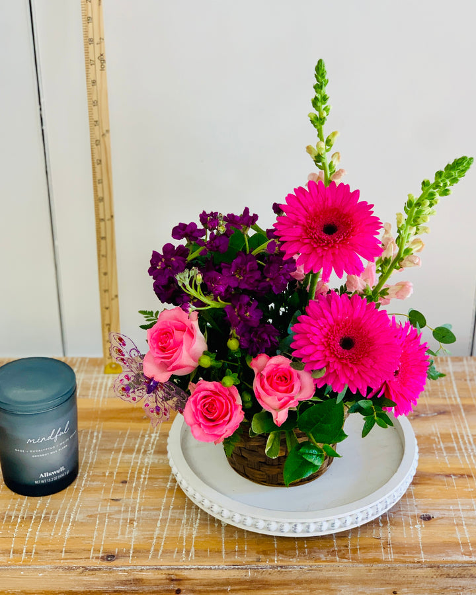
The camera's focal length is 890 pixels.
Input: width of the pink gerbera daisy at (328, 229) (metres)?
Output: About 0.113m across.
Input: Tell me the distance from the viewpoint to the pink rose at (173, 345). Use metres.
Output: 0.954m or so.
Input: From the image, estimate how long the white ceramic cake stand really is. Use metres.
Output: 0.283m.
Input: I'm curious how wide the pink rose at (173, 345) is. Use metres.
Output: Around 0.062m, I'd say.
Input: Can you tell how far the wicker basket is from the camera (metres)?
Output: I'd estimate 1.068m.
